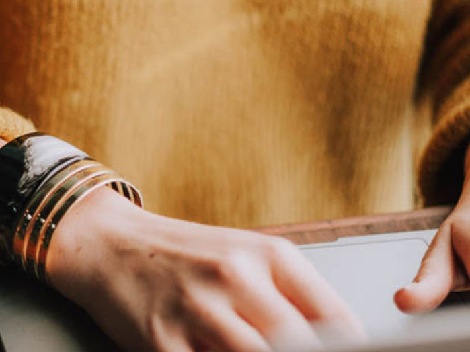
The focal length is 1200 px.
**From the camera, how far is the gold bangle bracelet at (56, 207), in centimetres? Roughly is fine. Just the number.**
56

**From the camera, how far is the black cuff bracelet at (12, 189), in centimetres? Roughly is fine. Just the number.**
57

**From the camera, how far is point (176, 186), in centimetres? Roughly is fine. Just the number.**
83

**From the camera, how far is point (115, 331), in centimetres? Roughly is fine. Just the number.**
53

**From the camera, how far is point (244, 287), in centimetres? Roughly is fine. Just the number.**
52

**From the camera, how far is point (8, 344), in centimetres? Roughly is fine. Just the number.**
53

